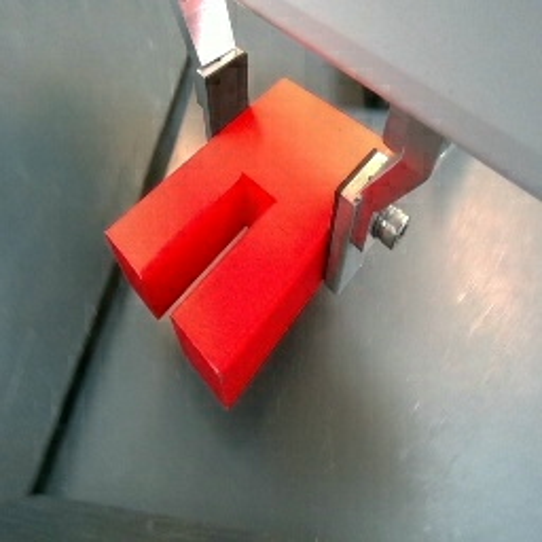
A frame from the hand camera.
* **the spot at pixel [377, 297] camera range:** 16.3 centimetres
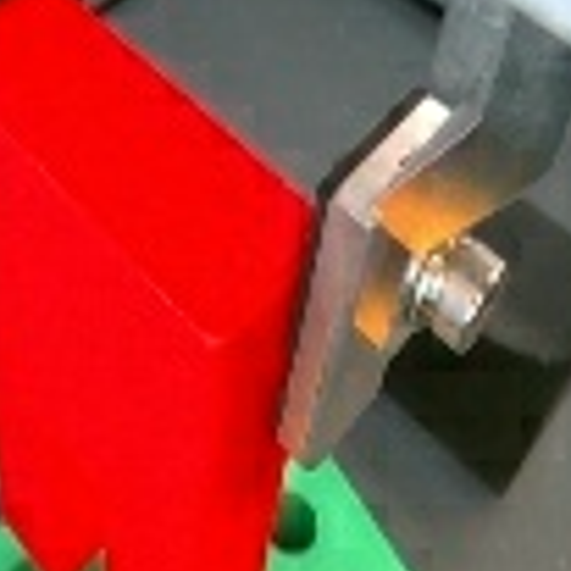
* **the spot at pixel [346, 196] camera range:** 11.5 centimetres
